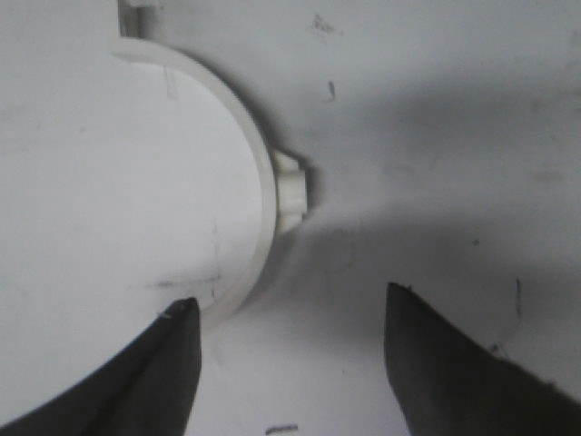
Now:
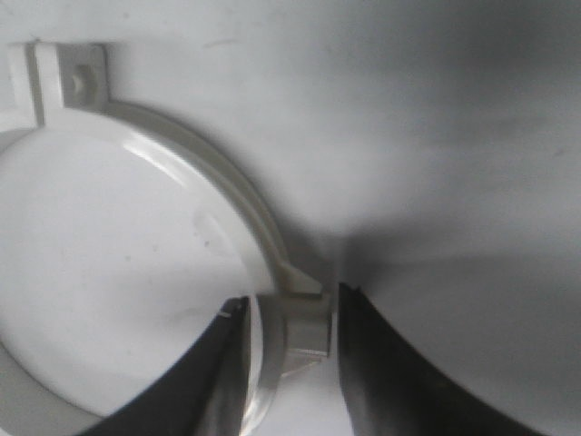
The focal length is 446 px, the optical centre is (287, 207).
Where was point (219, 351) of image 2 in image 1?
on the gripper
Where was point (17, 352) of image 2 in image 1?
out of view
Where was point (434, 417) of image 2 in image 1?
on the gripper
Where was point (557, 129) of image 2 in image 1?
[35, 118]
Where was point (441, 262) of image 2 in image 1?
out of view
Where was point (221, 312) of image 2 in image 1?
on the gripper
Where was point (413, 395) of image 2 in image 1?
on the gripper
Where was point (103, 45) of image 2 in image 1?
out of view
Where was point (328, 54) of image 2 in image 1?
out of view
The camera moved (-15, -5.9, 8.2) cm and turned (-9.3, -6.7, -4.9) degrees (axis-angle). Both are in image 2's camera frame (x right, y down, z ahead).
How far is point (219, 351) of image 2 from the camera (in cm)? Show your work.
In image 1: it moves with the camera, so can't triangulate
Estimated depth ≈ 8.5 cm
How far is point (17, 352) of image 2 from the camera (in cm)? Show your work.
In image 1: out of view, so can't triangulate
Estimated depth ≈ 16.0 cm
